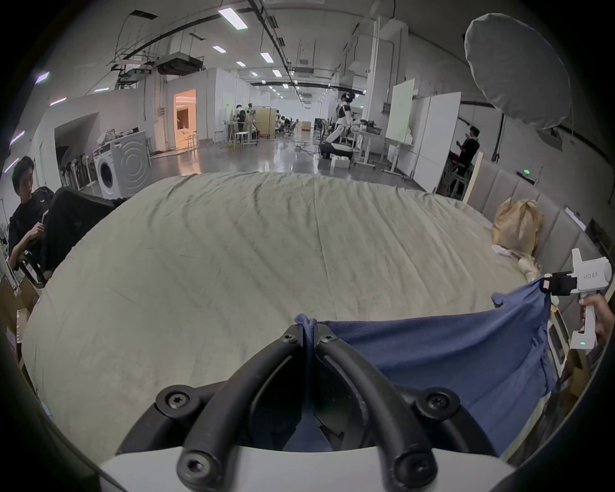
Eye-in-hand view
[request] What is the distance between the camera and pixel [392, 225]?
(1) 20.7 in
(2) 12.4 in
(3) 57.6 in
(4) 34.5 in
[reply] (1) 20.7 in
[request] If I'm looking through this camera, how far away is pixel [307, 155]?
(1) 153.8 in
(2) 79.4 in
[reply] (1) 153.8 in
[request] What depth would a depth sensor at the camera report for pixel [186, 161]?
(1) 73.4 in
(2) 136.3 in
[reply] (2) 136.3 in
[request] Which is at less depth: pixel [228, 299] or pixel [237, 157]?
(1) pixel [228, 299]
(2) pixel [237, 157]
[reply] (1) pixel [228, 299]
